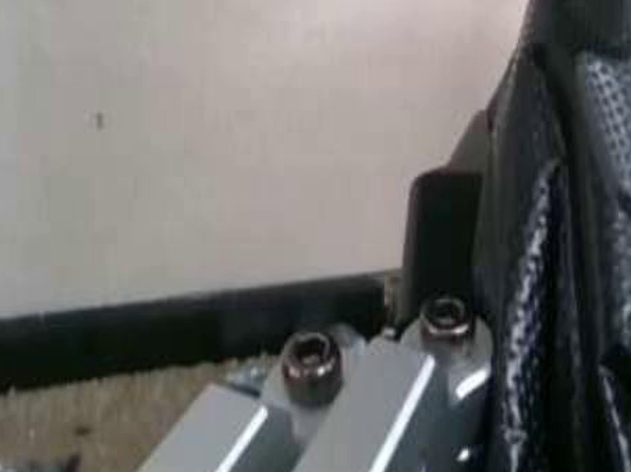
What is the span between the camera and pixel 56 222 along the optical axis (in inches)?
17.29

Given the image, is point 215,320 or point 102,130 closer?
point 102,130

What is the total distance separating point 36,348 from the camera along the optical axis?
489 mm

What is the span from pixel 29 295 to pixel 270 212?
15.3cm

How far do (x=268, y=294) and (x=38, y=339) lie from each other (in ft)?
0.473

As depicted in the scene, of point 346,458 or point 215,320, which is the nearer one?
point 346,458

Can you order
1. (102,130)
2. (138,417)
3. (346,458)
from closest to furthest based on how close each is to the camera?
(346,458), (102,130), (138,417)

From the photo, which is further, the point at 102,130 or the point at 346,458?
the point at 102,130

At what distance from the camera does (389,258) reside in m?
0.496

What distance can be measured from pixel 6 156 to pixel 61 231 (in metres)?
0.050

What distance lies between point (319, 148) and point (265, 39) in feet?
0.229

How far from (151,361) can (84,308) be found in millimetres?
53

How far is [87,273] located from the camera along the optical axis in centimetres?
46.6

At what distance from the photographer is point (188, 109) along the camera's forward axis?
0.404 meters

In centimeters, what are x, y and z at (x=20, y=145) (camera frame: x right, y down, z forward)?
(-15.7, -3.9, 40.5)

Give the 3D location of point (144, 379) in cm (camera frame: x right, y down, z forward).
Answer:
(-11.4, 7.3, 50.9)

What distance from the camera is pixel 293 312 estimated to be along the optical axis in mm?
505

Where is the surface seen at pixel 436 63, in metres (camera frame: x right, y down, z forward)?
(0.073, -0.078, 0.403)

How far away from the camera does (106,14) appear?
14.36 inches

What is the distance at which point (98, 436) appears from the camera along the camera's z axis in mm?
486

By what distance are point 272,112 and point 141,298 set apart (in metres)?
0.142

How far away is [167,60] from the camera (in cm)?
38.3

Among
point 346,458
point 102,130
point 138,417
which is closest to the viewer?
point 346,458
